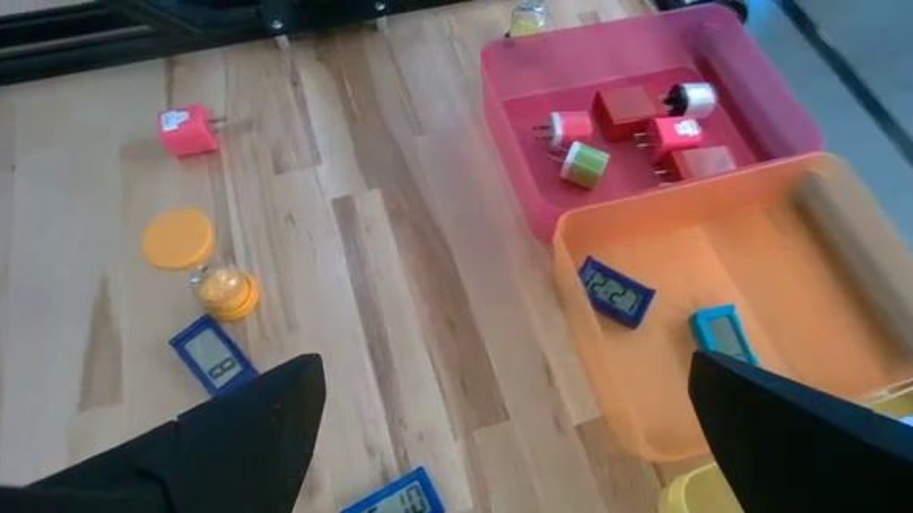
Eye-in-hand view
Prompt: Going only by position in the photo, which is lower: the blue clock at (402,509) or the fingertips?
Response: The blue clock at (402,509).

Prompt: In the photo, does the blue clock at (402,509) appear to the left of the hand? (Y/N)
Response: Y.

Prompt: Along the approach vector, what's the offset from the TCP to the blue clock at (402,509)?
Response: 6.7 in.

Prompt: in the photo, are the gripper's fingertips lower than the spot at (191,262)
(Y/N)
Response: Y.

